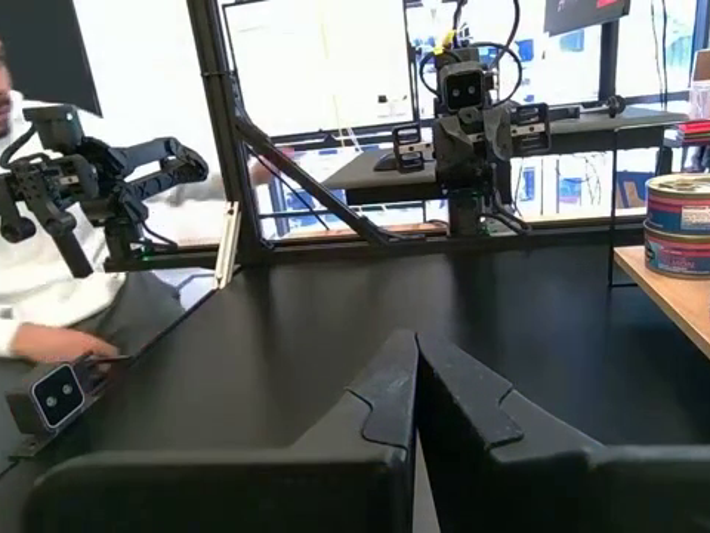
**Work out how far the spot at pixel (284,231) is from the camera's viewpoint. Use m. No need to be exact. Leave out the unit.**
0.84

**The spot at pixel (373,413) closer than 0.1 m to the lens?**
yes

